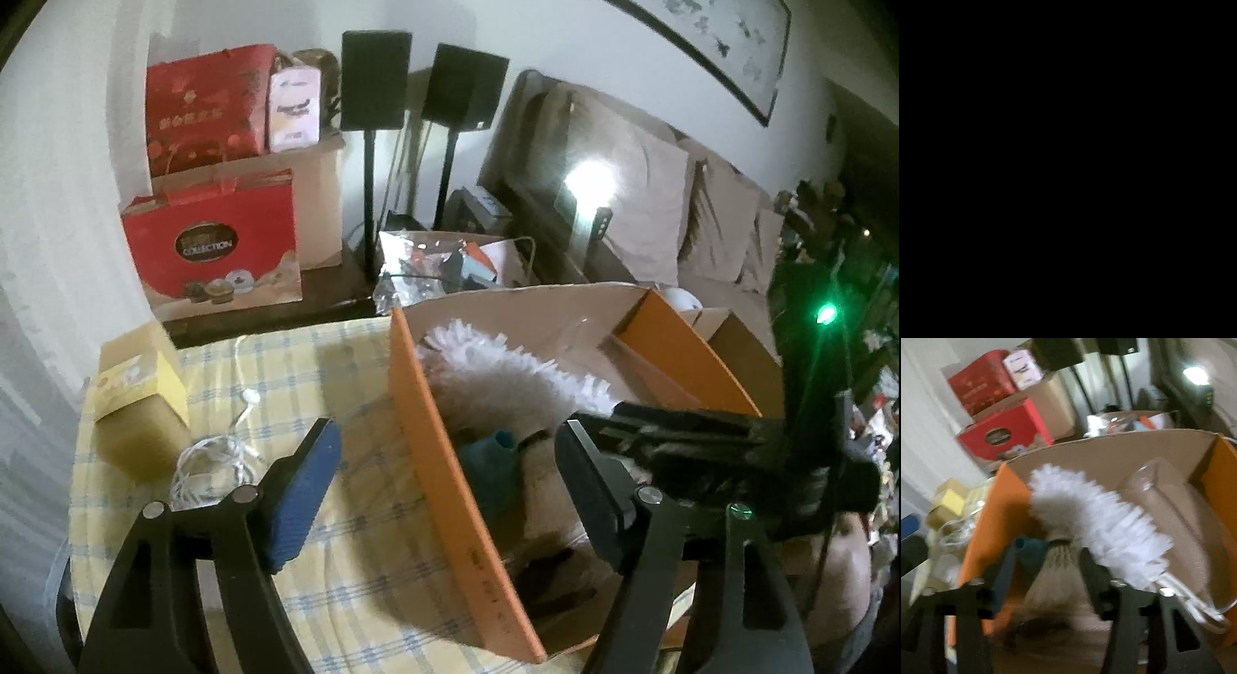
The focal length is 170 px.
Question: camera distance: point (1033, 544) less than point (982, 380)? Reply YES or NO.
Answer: YES

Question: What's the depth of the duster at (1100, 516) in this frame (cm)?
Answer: About 16.3 cm

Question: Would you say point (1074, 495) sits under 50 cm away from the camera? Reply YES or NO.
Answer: YES

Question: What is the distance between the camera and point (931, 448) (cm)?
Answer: About 38.1 cm

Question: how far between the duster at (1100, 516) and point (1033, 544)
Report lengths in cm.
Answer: About 7.2 cm

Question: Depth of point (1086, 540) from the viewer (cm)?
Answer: About 15.3 cm

